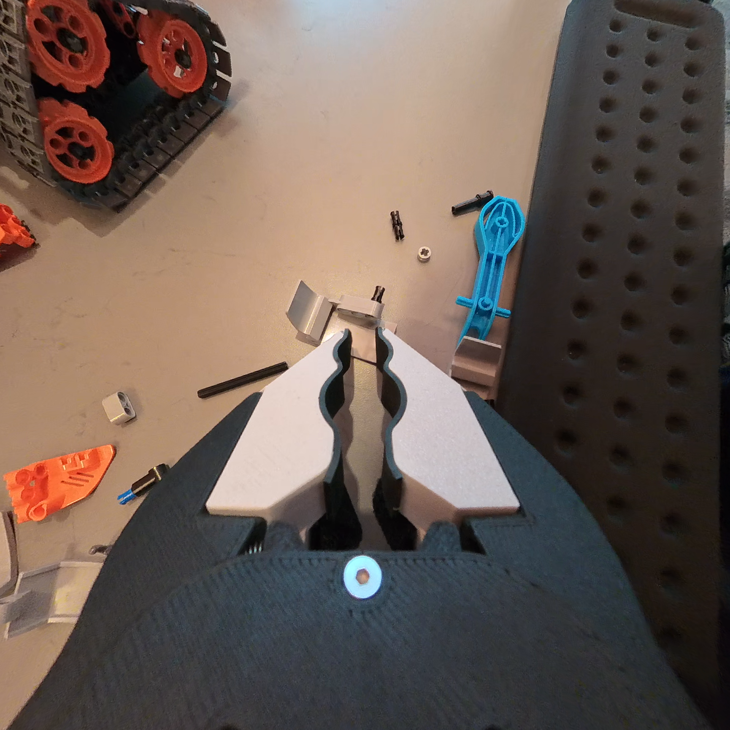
At what distance from the camera does the beige table at (316,158) appear?
A: 0.85 metres
B: 0.40 metres
C: 0.19 metres

C

What is the true 3D distance from point (21,216) to point (259,13)?
A: 0.20 metres
B: 0.39 metres
C: 0.06 metres
D: 0.11 metres

A

Distance of the orange panel at (59,478) from the lens?
A: 0.27 metres
B: 0.15 metres

B

Along the viewing direction, how far away is the grey bush at (424,253)?
A: 0.17 metres
B: 0.30 metres

A

What's the depth of the black axle at (243,379) in this frame?
A: 0.33 metres
B: 0.15 metres

B

